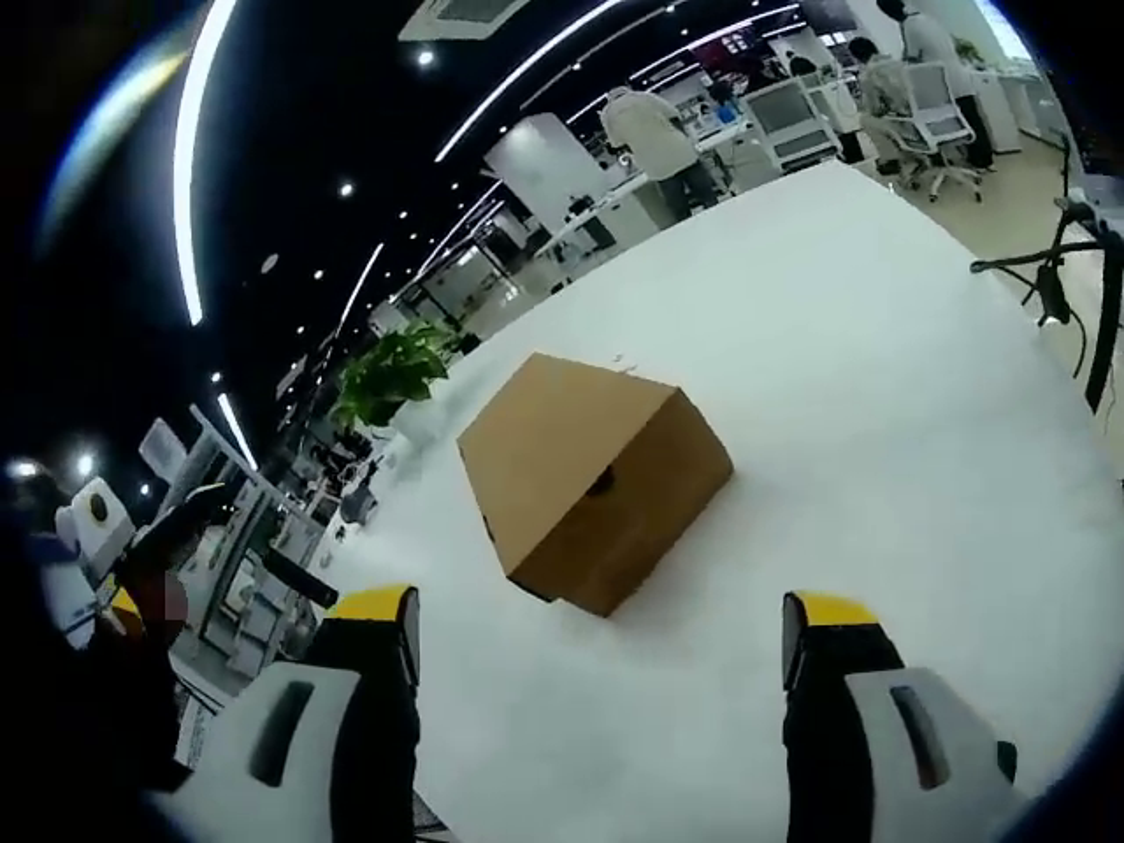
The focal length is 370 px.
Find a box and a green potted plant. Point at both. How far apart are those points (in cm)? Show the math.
Box: pixel (594, 464), depth ≈ 22.6 cm
Green potted plant: pixel (396, 369), depth ≈ 83.0 cm
Gap across the image ≈ 51.5 cm
Depth gap = 83.0 - 22.6 = 60.4 cm
Total distance = sqrt(gap across the image^2 + depth gap^2) = sqrt(51.5^2 + 60.4^2) = 79.4 cm
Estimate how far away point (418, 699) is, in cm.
29.8
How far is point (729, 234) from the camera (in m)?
0.586
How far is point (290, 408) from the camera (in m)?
5.088
